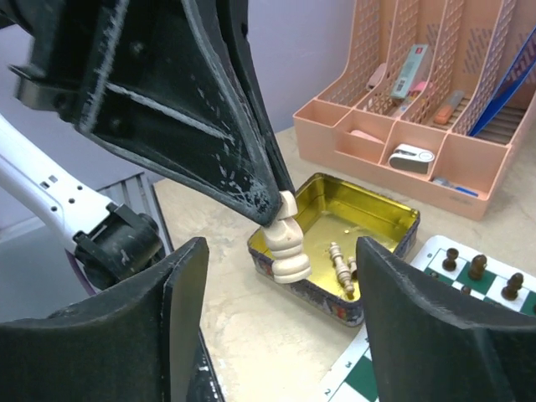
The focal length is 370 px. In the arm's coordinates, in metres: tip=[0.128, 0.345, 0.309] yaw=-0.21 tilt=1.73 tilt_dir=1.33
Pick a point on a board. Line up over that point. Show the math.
Board: pixel (348, 385)
Going straight down, the gripper lands at: (281, 243)
Offset right in the image ~ 0.021 m
Offset up in the image ~ 0.057 m (measured parallel to the ground, though from here the point appears below the landing spot)
Image right, in the arm's axes = (cos(yaw), sin(yaw)) = (cos(-0.21), sin(-0.21)) = (0.978, -0.208)
Image up, in the arm's axes = (-sin(yaw), cos(yaw)) = (0.208, 0.978)
Move = offset right * image right + offset up * image up = 0.021 * (0.978, -0.208) + 0.057 * (0.208, 0.978) = (0.032, 0.051) m
Target = tip + move = (0.128, 0.345) + (0.032, 0.051) = (0.160, 0.396) m
Length of the move = sqrt(0.032**2 + 0.051**2) = 0.060 m
Lined up already (within 0.02 m)? 0.060 >= 0.02, so no
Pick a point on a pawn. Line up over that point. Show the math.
Pawn: pixel (509, 292)
Going straight down, the gripper lands at: (281, 243)
Offset right in the image ~ 0.219 m
Offset up in the image ~ 0.144 m (measured parallel to the ground, though from here the point appears below the landing spot)
Image right, in the arm's axes = (cos(yaw), sin(yaw)) = (cos(-0.21), sin(-0.21)) = (0.978, -0.208)
Image up, in the arm's axes = (-sin(yaw), cos(yaw)) = (0.208, 0.978)
Move = offset right * image right + offset up * image up = 0.219 * (0.978, -0.208) + 0.144 * (0.208, 0.978) = (0.244, 0.095) m
Target = tip + move = (0.128, 0.345) + (0.244, 0.095) = (0.372, 0.440) m
Length of the move = sqrt(0.244**2 + 0.095**2) = 0.262 m
Lined up already (within 0.02 m)? 0.262 >= 0.02, so no
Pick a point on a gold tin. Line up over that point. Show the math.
Gold tin: pixel (346, 213)
Going straight down, the gripper lands at: (281, 243)
Offset right in the image ~ 0.049 m
Offset up in the image ~ 0.304 m
Image right, in the arm's axes = (cos(yaw), sin(yaw)) = (cos(-0.21), sin(-0.21)) = (0.978, -0.208)
Image up, in the arm's axes = (-sin(yaw), cos(yaw)) = (0.208, 0.978)
Move = offset right * image right + offset up * image up = 0.049 * (0.978, -0.208) + 0.304 * (0.208, 0.978) = (0.111, 0.287) m
Target = tip + move = (0.128, 0.345) + (0.111, 0.287) = (0.239, 0.632) m
Length of the move = sqrt(0.111**2 + 0.287**2) = 0.308 m
Lined up already (within 0.02 m)? 0.308 >= 0.02, so no
